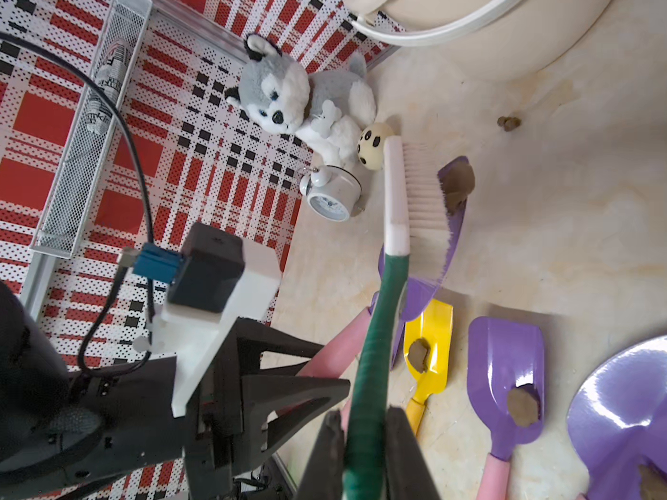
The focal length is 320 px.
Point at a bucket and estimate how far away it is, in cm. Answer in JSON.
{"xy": [503, 23], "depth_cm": 26.3}
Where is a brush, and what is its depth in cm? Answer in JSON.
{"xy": [417, 233], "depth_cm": 13.8}
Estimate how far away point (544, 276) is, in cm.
27.0
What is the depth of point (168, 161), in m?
0.669
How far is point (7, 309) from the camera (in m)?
0.132
